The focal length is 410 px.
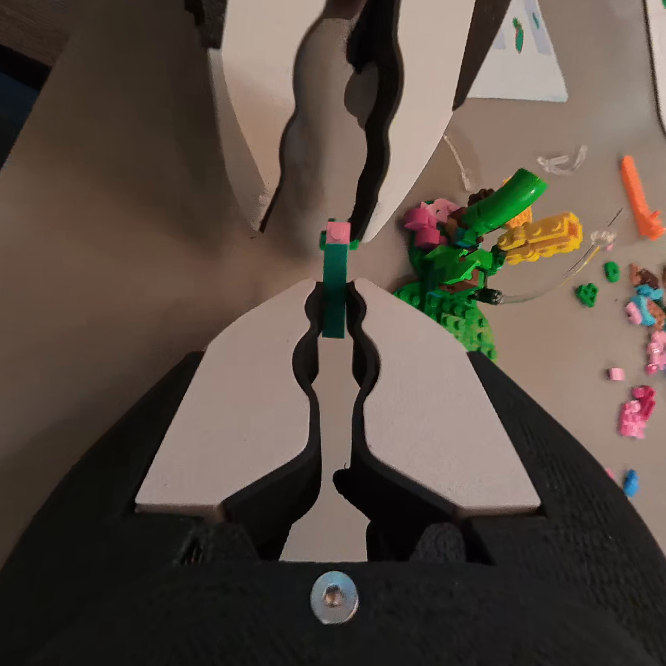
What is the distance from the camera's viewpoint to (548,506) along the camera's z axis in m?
0.065

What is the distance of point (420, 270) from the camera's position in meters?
0.208

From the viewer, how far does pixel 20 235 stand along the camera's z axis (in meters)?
0.131

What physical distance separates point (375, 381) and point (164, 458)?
0.042 metres

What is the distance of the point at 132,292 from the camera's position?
145mm

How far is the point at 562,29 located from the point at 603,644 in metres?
0.422

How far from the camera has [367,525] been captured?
0.181 metres

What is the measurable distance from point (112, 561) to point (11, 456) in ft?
0.298

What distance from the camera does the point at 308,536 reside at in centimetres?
16.6

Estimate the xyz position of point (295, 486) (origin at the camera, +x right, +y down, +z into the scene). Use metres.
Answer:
(-0.006, 0.026, 0.072)

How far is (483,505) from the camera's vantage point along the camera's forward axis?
0.215ft

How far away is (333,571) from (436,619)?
0.013 metres

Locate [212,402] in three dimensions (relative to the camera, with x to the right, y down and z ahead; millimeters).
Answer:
(-24, 14, 83)

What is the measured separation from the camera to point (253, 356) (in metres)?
0.094

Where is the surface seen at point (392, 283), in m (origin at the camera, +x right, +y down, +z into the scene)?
(0.029, -0.025, 0.203)

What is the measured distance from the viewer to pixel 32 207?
133 millimetres

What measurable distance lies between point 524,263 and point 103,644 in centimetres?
26.6
